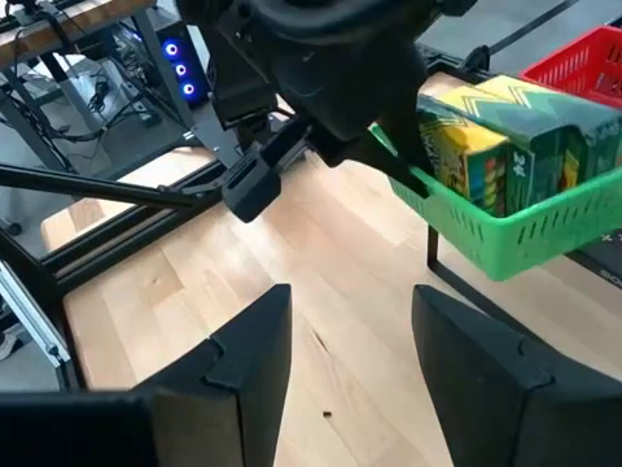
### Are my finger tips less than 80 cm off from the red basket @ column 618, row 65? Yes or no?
Yes

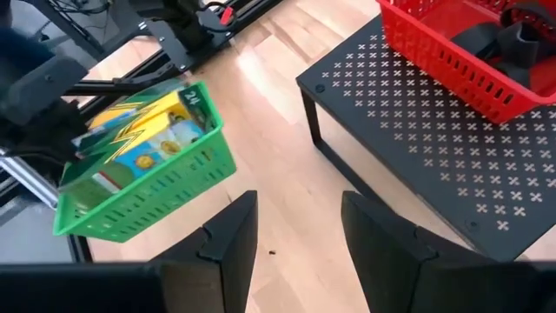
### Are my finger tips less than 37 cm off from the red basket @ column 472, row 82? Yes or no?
Yes

